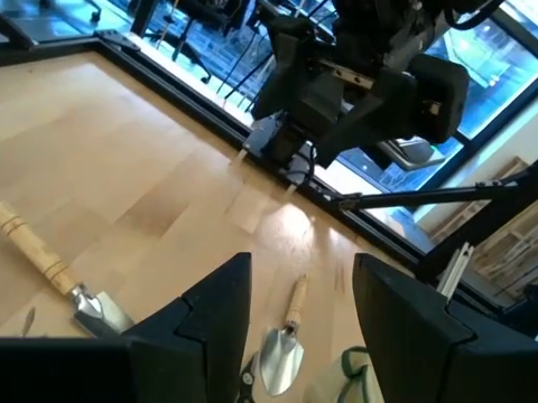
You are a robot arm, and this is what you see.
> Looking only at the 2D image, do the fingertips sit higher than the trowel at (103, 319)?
Yes.
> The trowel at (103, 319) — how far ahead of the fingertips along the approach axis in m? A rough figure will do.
Roughly 0.15m.
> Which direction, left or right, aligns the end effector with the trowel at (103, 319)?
Pretty sure it's left.
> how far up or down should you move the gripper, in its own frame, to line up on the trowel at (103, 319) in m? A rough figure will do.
0.13m down.
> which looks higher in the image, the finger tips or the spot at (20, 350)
The finger tips are higher in the image.
